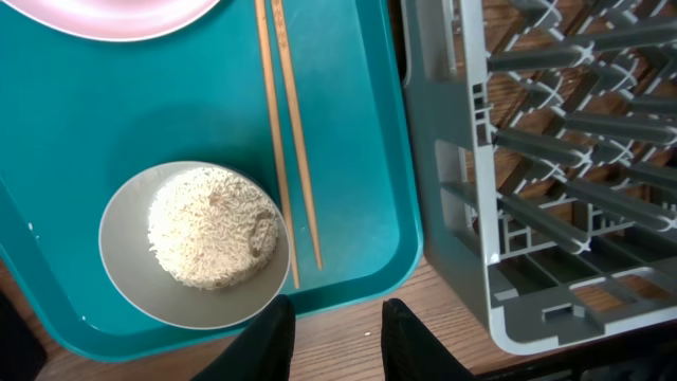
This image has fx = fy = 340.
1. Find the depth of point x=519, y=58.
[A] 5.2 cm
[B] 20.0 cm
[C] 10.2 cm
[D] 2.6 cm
B
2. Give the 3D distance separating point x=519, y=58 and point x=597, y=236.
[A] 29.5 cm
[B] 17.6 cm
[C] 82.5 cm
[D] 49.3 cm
B
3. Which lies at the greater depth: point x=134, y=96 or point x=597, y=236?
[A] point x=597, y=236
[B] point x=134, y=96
A
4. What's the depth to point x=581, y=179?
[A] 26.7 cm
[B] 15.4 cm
A
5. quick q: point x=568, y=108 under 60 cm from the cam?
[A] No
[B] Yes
B
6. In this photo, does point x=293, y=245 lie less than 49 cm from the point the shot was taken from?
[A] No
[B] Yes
B
